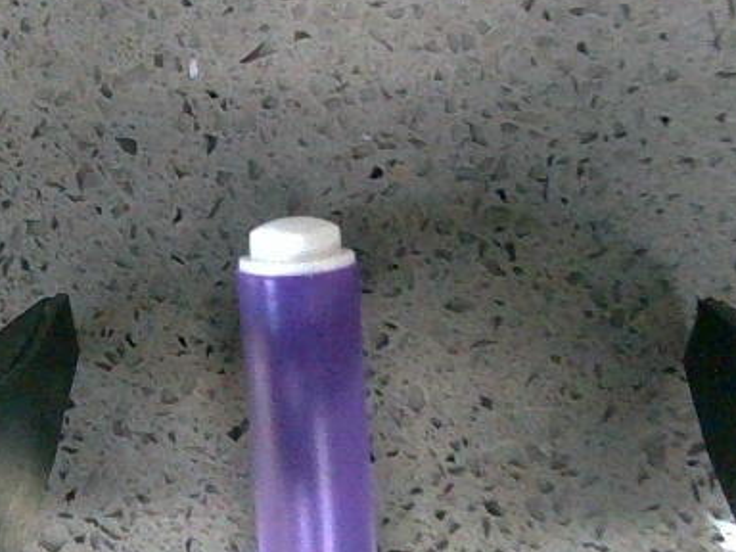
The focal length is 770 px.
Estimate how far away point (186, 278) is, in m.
0.105
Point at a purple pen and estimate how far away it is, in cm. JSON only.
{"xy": [298, 280], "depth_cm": 9.2}
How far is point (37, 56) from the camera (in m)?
0.106
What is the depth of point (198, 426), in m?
0.105
